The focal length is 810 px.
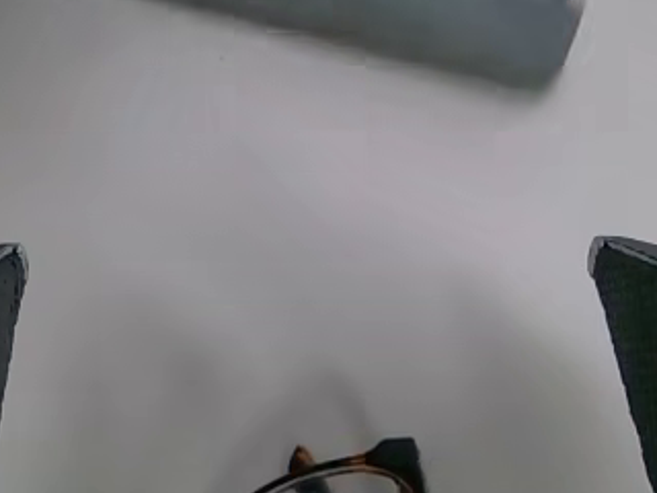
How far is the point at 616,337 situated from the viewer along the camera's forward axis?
0.101 m

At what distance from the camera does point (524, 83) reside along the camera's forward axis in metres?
0.252

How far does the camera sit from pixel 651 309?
0.093m

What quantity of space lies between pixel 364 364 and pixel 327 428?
0.68 inches

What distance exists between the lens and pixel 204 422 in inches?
6.43

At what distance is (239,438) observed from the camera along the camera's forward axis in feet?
0.535

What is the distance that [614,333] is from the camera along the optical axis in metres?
0.102

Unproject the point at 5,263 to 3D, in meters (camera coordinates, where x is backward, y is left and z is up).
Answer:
(-0.093, 0.039, -0.002)

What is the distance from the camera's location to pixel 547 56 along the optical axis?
243 millimetres

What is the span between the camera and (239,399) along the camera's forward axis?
0.168 metres

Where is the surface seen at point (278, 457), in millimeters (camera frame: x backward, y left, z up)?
(-162, 10, -42)

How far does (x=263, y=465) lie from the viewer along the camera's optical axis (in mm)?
160

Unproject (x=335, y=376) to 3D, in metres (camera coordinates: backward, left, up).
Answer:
(-0.175, -0.001, -0.028)
